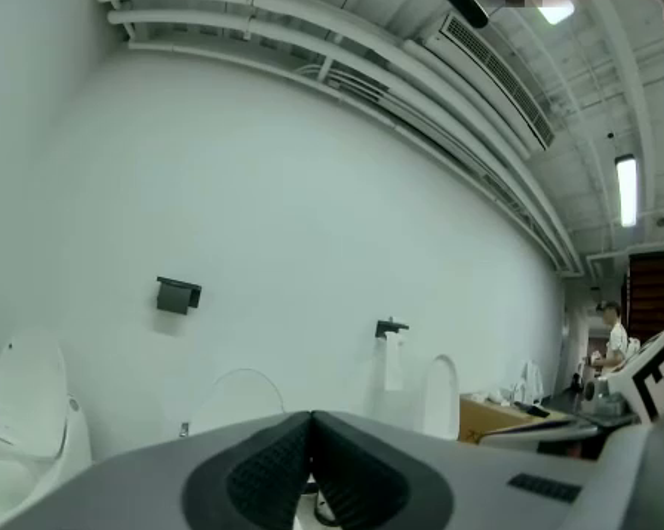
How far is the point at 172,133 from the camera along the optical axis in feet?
3.065

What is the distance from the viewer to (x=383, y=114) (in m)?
1.457

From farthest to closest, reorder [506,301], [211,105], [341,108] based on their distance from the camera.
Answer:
[506,301]
[341,108]
[211,105]

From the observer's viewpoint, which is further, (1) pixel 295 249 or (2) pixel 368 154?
(2) pixel 368 154

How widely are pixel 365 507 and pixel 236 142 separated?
135.8 cm

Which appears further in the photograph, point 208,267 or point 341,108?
point 341,108

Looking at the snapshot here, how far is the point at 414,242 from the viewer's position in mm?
1468

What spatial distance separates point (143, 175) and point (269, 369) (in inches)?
44.19

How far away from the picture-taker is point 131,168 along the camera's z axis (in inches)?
32.26

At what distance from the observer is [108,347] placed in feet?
2.105

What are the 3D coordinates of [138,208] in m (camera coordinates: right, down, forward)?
(-0.864, -0.298, 0.811)

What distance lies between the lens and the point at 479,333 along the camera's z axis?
5.493 ft

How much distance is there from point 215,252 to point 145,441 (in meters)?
0.961

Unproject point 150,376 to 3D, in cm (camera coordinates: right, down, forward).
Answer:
(-78.0, 45.9, 69.8)

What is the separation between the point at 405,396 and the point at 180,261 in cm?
147.6

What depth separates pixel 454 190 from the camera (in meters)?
1.807

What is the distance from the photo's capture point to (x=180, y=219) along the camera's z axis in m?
0.888

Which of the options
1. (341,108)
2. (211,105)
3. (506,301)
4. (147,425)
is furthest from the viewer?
(506,301)

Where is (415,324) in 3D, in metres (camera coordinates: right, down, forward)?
(0.539, 0.368, 1.358)

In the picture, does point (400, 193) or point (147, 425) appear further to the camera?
point (400, 193)

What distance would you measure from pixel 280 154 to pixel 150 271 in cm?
88.2

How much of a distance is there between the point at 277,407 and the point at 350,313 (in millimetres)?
628

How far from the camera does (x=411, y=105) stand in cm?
142.3
